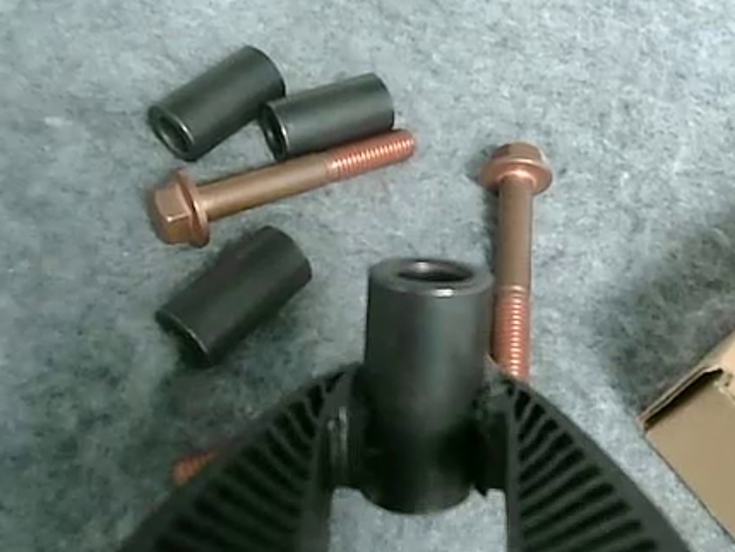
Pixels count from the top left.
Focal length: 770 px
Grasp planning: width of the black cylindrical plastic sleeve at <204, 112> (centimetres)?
1.6
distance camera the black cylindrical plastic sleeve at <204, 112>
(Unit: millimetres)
197
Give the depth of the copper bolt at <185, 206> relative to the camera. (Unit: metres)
0.182
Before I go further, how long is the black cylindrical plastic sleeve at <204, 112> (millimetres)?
36
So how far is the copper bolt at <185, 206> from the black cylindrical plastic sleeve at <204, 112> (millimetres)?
29
